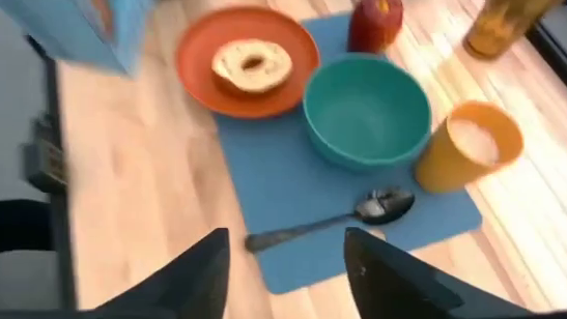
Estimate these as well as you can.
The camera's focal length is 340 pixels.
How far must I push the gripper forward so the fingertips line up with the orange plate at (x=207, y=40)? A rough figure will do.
about 425 mm
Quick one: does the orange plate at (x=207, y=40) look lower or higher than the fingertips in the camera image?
higher
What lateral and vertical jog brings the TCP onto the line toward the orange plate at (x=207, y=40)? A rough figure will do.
84 mm to the left / 77 mm up
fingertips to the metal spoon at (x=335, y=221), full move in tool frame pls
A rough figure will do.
79 mm to the right / 125 mm down / 259 mm forward
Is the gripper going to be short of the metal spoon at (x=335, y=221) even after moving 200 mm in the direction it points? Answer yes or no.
yes
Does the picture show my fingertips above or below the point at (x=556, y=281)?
above
